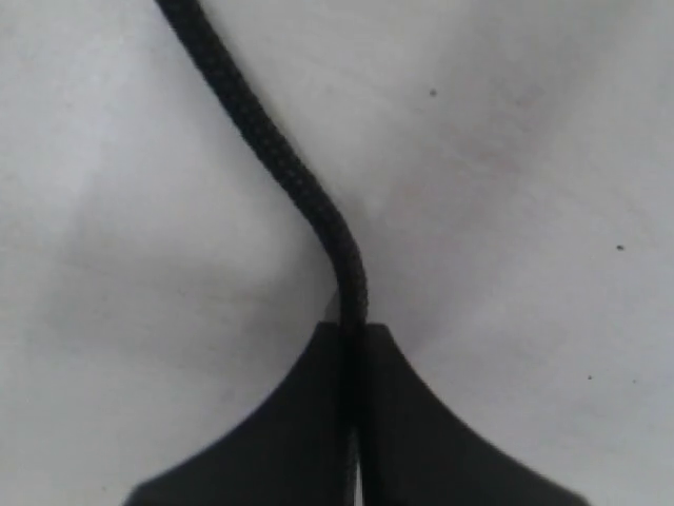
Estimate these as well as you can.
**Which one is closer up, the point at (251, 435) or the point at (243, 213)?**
The point at (251, 435).

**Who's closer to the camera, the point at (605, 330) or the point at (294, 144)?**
The point at (294, 144).

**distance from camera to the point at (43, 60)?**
96 mm.

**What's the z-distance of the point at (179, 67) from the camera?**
100 mm.

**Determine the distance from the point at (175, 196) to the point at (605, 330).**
111 mm.

